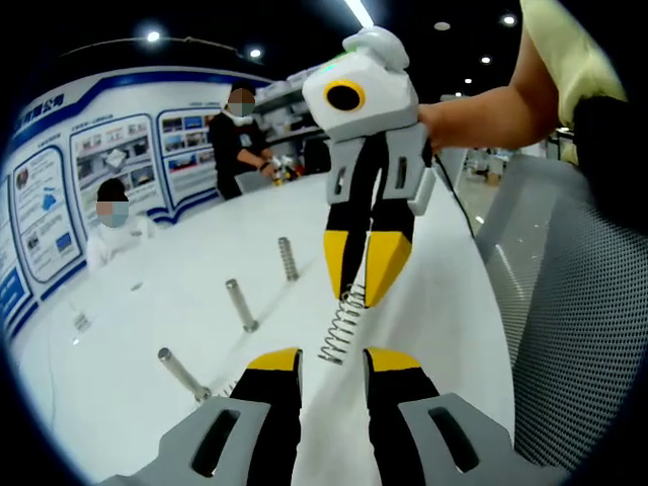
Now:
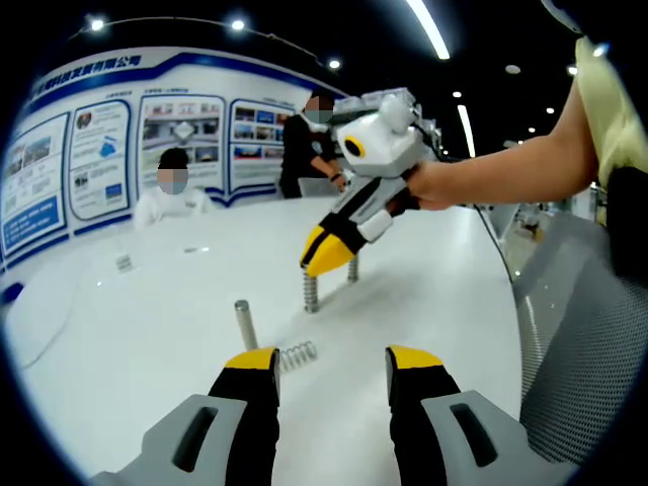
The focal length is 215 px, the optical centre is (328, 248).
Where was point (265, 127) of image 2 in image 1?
[194, 132]
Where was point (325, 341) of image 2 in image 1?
hidden
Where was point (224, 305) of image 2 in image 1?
[170, 342]
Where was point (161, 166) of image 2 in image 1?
[99, 202]
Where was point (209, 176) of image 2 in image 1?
[149, 198]
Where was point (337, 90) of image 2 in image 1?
[261, 78]
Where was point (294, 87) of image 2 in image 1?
[216, 85]
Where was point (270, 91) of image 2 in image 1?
[194, 95]
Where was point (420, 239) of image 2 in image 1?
hidden
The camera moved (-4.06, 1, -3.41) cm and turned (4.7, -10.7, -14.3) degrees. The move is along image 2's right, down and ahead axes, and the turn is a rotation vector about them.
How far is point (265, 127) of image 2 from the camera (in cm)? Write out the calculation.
Same point in image 1: (194, 132)
Lens distortion: too large to triangulate
Depth by eye ≈ 220.5 cm
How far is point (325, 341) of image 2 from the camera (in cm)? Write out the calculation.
Same point in image 1: hidden, so can't triangulate
Depth by eye ≈ 19.5 cm
